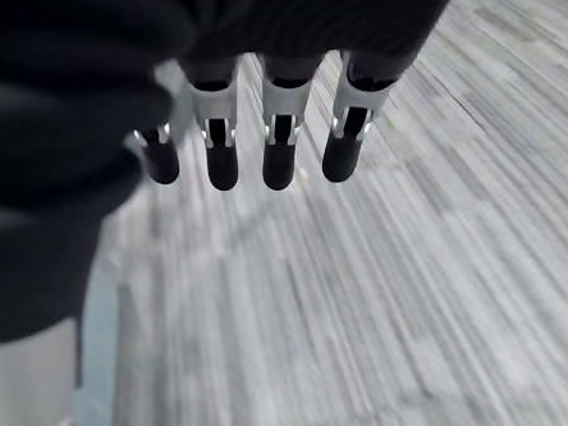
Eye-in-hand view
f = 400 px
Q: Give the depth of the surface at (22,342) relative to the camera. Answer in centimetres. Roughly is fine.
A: 7 centimetres
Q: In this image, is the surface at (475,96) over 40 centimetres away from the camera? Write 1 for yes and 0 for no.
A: 1
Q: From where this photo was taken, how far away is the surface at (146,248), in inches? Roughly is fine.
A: 31 inches
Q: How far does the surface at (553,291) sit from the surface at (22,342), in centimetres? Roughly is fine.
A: 65 centimetres
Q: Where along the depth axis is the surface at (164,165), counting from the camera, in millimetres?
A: 164 millimetres
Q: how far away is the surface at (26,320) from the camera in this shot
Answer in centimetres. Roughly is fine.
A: 7 centimetres
